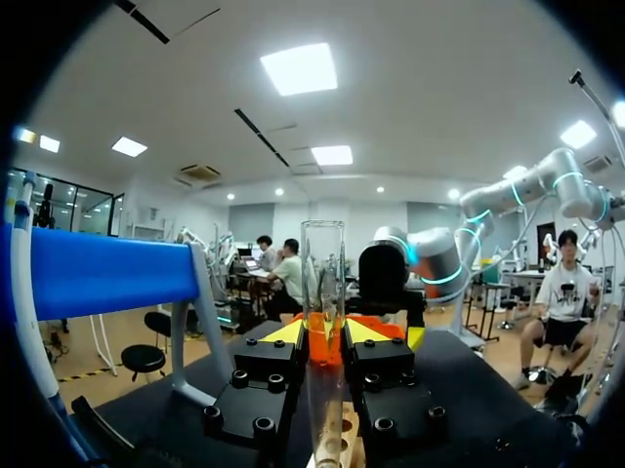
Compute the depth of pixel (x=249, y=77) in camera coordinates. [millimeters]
Roughly 1398 mm
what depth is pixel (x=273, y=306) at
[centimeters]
Roughly 231.0 cm
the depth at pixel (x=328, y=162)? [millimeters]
Roughly 3339 mm
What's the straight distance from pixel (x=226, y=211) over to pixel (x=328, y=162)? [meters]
Roughly 4.326 m
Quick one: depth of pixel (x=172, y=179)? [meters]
Roughly 3.615 m
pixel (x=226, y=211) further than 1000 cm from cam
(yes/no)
No
